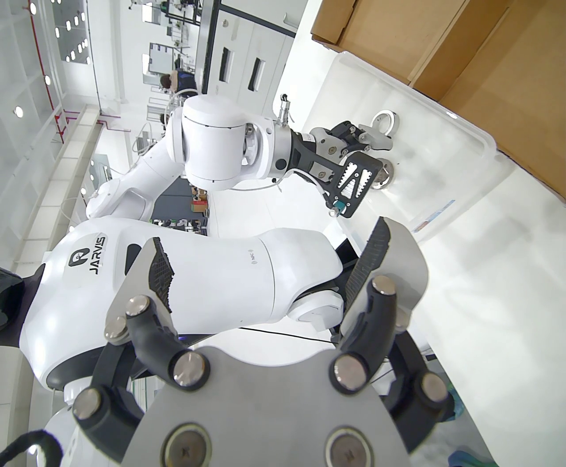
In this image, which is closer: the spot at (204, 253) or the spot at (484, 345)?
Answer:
the spot at (484, 345)
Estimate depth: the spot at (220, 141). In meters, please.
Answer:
roughly 0.241 metres
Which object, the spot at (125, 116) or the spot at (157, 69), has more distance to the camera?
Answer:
the spot at (125, 116)
